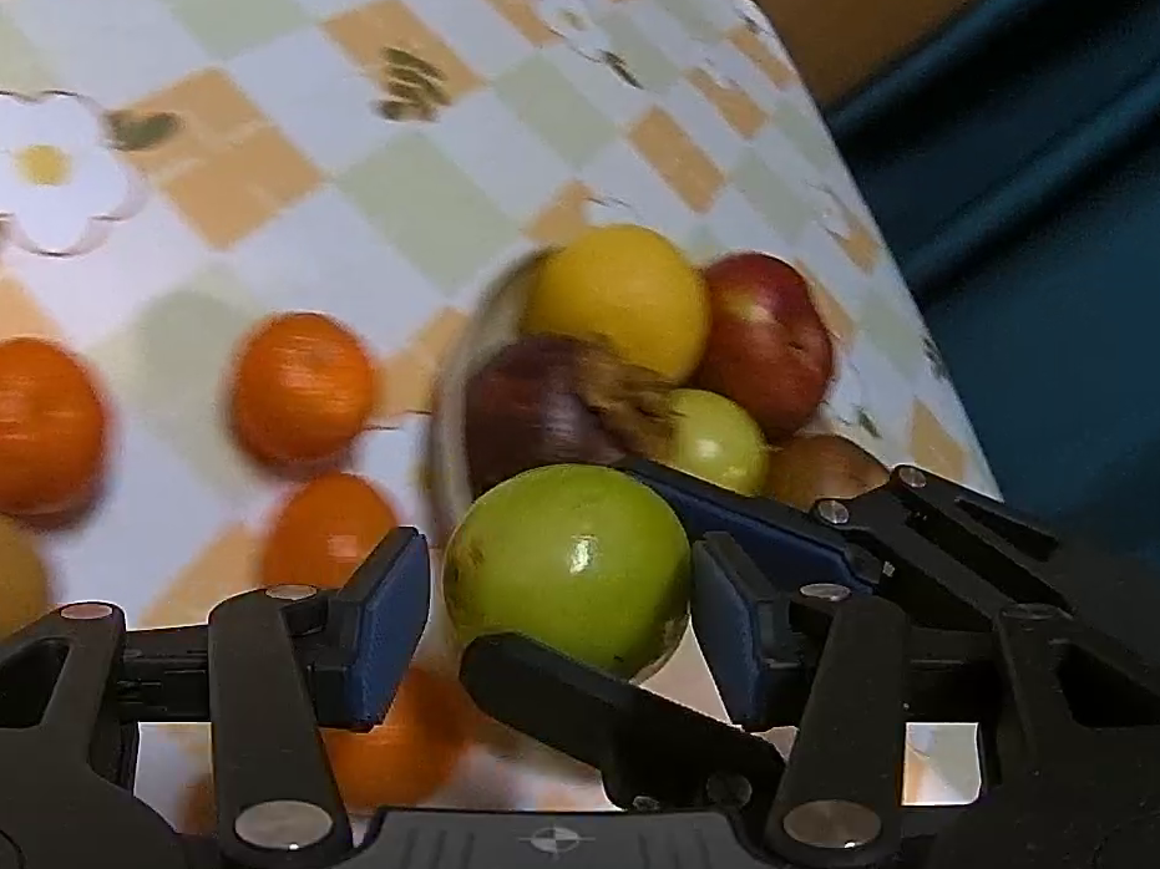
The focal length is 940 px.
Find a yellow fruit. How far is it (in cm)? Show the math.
Pixel: (621, 299)
Endpoints: (539, 263), (709, 325)
Span in pixels = √((709 - 539)² + (325 - 263)²) = 181 px
Actual span ≈ 5.5 cm
Depth = focal length × actual span / span in pixels = 940 × 5.5 / 181 = 28.6 cm
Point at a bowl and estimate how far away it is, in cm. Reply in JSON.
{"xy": [452, 405], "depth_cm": 23.8}
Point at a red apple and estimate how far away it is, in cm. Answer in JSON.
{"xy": [766, 336], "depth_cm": 29.8}
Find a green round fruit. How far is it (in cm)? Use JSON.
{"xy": [571, 567], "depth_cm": 14.3}
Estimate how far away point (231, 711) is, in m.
0.074
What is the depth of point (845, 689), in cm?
8.1
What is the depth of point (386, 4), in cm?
35.2
